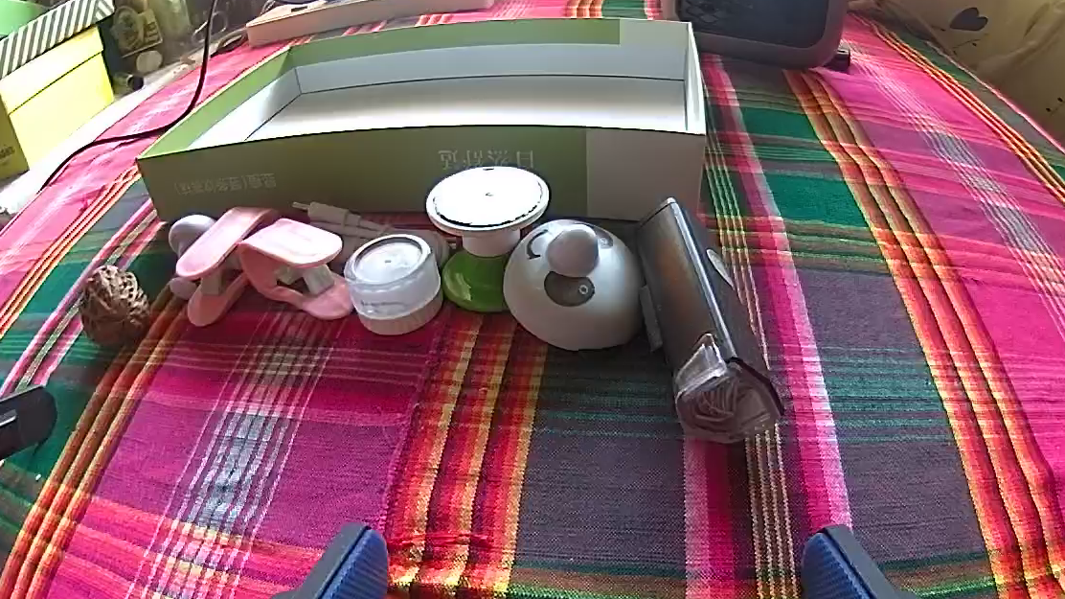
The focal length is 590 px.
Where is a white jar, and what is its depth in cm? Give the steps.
Pixel: (394, 283)
Edges: (350, 297), (440, 271)
Size in pixels = sqrt((440 - 350)^2 + (297 - 271)^2) = 94 px
True size: about 2.6 cm
Depth = focal length * true size / size in pixels = 590 * 2.6 / 94 = 16.3 cm
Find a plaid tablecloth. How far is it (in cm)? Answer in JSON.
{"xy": [594, 499], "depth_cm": 12.8}
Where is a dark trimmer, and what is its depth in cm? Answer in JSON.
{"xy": [705, 326], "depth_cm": 13.0}
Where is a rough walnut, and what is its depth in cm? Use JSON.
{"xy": [114, 304], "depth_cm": 15.2}
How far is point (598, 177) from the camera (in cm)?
18.8
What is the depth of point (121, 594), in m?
0.106
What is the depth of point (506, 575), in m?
0.116
